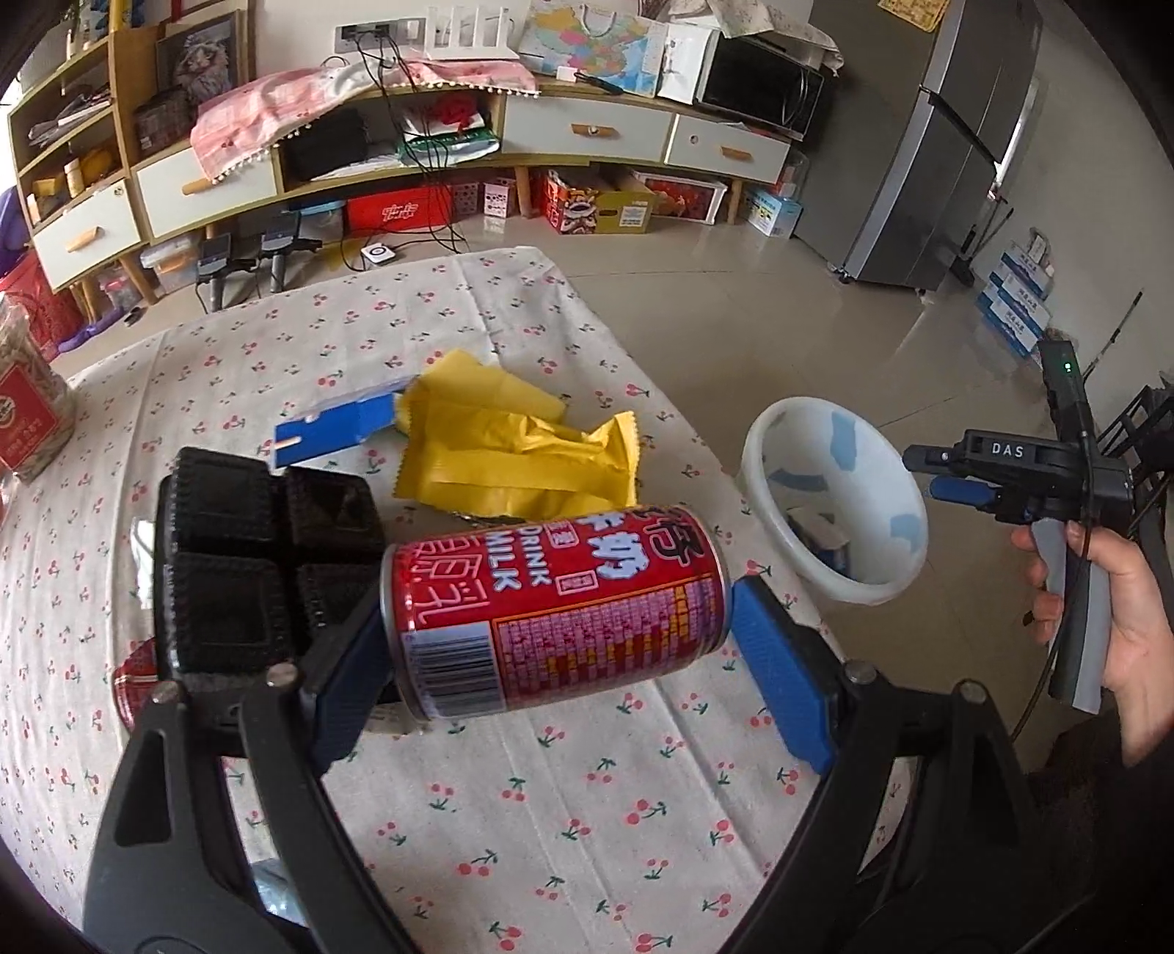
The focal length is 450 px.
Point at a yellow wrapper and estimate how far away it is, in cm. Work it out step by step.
Pixel: (507, 448)
Opposite edges: (408, 447), (635, 473)
Apparent size = sqrt((635 - 408)^2 + (473 - 447)^2) = 228 px
Real size: about 11.5 cm
Depth = focal length * real size / apparent size = 450 * 11.5 / 228 = 22.7 cm
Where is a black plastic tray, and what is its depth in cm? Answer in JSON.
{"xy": [250, 558], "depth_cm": 13.6}
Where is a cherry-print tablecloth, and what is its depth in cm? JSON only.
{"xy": [558, 815], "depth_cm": 15.5}
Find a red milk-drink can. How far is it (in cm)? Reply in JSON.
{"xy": [551, 610], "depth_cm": 9.2}
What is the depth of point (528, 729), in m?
0.179
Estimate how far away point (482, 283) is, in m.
0.363
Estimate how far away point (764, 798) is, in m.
0.162
